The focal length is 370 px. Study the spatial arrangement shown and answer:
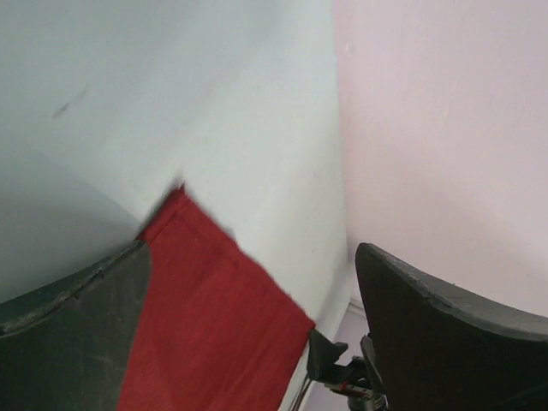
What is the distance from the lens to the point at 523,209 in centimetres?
33.9

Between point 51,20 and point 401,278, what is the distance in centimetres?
11.8

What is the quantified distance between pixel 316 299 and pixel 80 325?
1.550 ft

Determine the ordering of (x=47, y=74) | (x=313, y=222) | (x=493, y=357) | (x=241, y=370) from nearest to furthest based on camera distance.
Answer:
(x=493, y=357)
(x=47, y=74)
(x=241, y=370)
(x=313, y=222)

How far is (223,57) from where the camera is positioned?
0.524 feet

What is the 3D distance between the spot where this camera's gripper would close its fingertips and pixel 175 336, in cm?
8.7

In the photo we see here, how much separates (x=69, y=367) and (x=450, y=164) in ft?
1.08

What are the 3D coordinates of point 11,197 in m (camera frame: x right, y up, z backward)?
(-0.073, 0.002, -0.097)

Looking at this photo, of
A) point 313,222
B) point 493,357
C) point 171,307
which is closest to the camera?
point 493,357

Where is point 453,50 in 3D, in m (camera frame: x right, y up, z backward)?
(0.113, 0.097, -0.238)

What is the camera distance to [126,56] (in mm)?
115

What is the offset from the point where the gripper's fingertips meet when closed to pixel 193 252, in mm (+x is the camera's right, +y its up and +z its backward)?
(-31, -6, -41)

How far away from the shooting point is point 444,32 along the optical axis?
230mm

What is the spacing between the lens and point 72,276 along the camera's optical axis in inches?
3.98

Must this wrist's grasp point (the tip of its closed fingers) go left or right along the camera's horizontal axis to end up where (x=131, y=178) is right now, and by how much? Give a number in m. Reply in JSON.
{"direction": "left", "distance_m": 0.043}

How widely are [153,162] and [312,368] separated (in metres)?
0.53

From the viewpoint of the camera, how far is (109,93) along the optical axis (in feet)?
0.37

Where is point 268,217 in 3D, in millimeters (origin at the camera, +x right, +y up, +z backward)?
(-5, -8, -267)

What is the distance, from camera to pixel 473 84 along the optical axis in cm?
25.3

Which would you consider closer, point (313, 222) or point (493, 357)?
point (493, 357)

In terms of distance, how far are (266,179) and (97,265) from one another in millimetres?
144

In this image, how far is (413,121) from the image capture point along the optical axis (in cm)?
30.7

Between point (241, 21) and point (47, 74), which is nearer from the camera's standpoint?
point (47, 74)

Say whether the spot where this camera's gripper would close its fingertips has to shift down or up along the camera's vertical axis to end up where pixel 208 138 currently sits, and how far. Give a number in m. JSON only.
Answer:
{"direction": "up", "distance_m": 0.049}

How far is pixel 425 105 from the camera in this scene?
0.944ft

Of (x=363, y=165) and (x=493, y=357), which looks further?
(x=363, y=165)

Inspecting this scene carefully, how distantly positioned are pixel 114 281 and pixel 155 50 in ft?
0.26
